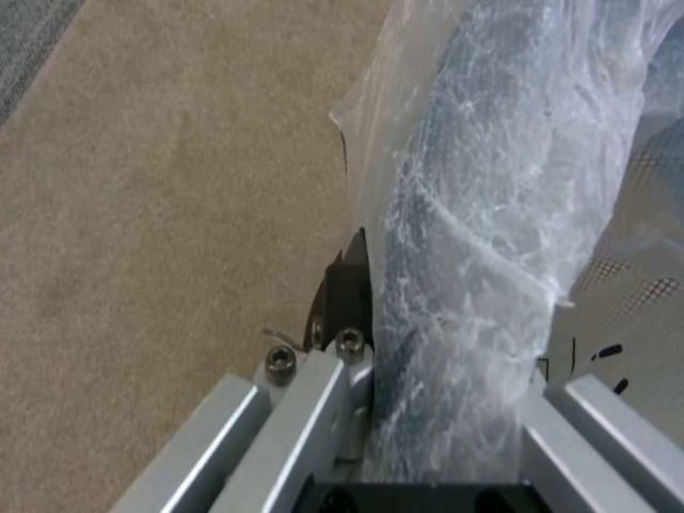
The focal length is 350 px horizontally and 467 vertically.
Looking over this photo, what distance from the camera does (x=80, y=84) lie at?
0.431 metres

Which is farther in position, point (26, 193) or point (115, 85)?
point (115, 85)

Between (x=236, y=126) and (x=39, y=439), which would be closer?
(x=39, y=439)

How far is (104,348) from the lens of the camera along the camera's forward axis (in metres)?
0.348

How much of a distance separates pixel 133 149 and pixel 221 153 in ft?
0.337

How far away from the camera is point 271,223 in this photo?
42.1 cm

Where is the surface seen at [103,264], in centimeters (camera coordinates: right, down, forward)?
(-26.2, 0.3, 37.2)

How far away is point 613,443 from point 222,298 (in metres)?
0.367

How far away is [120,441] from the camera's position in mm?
328

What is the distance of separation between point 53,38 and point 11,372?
0.330 meters

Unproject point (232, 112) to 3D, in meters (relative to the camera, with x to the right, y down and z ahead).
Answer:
(-0.149, -0.148, 0.459)

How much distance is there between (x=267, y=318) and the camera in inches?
15.24

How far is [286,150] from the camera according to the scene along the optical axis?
1.495ft

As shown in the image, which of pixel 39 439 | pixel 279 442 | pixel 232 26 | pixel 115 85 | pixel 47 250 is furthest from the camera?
pixel 232 26

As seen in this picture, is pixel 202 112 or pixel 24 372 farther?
pixel 202 112

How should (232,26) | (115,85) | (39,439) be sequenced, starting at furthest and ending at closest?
(232,26) → (115,85) → (39,439)

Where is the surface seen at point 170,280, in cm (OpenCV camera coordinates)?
(-19.2, 1.6, 38.0)

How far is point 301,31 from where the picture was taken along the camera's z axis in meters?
0.523

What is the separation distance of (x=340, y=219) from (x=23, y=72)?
16.69 inches

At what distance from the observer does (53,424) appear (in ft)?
1.055

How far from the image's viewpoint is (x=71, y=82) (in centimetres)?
43.0

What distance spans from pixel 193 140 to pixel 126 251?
13.0cm

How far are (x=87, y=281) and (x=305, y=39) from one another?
0.375m
